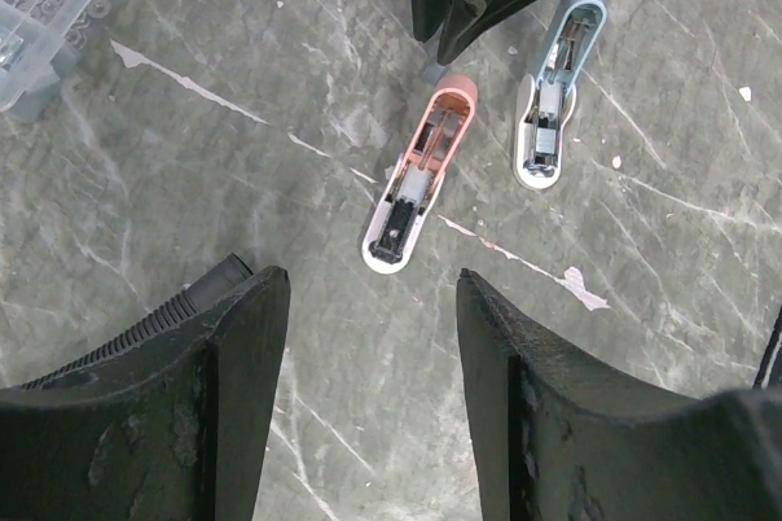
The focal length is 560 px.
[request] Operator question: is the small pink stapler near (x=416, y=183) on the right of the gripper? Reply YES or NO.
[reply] YES
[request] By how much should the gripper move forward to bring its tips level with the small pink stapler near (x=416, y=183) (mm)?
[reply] 127
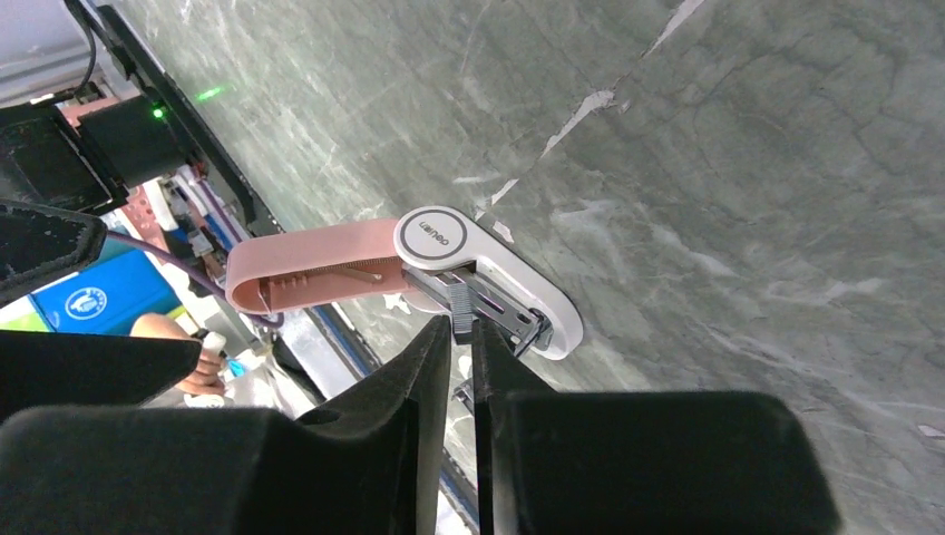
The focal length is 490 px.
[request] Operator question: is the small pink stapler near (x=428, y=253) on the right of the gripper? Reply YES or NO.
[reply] NO
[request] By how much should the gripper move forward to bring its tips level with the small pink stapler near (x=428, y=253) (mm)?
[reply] 17
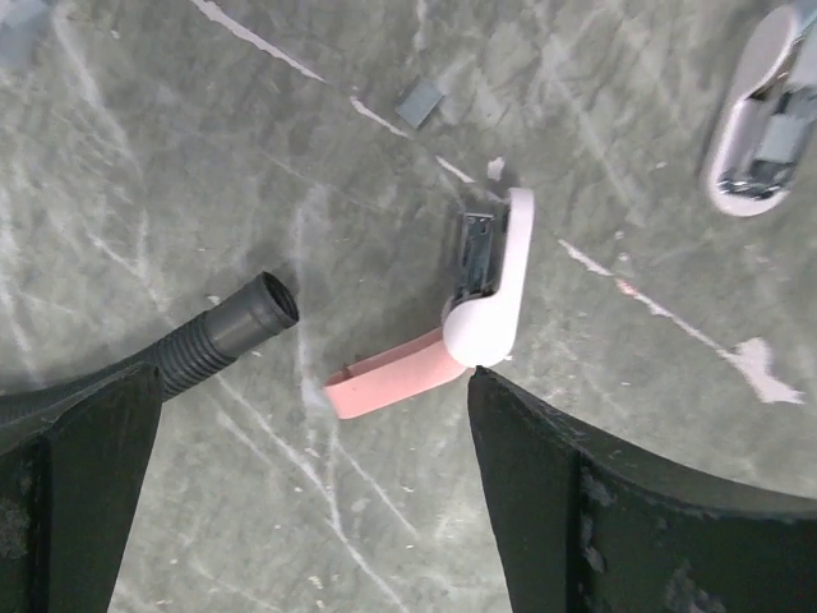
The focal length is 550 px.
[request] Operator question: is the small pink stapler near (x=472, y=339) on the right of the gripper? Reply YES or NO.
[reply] YES
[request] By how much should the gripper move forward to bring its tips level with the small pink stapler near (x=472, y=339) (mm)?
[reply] 38
